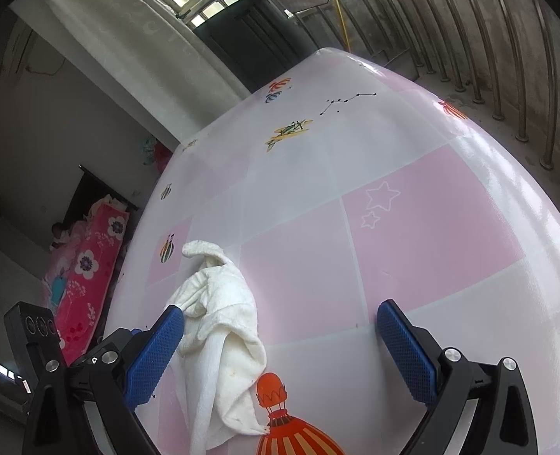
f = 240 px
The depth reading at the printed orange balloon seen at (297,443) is 8.9cm.
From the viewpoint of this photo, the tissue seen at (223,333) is 12.9cm away.
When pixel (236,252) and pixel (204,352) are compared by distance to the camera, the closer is pixel (204,352).
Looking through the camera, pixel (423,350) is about 6.6cm away.
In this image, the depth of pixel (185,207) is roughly 35.7cm.
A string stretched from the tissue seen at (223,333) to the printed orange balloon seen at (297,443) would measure 7.9cm.
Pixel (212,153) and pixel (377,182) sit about 35.8cm from each other.
